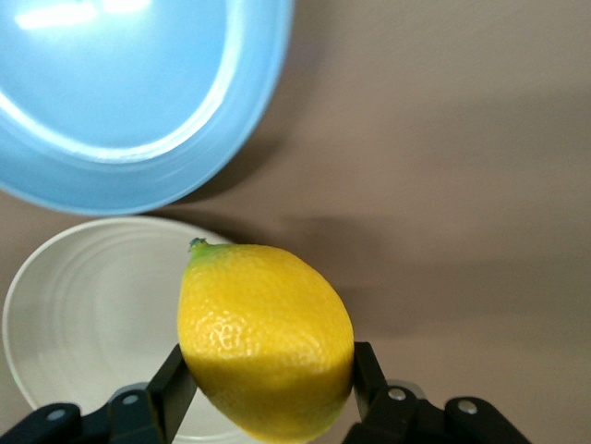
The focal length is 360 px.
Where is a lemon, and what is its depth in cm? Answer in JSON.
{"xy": [265, 330], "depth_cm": 11.5}
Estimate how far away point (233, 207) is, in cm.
19.4
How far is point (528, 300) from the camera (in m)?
0.194
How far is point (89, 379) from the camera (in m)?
0.233
